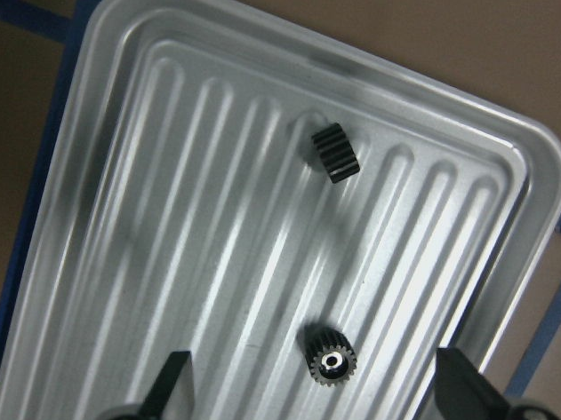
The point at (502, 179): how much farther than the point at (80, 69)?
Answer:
2.4 cm.
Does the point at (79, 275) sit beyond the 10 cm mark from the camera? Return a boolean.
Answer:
True
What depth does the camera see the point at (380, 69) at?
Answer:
16.3 cm.
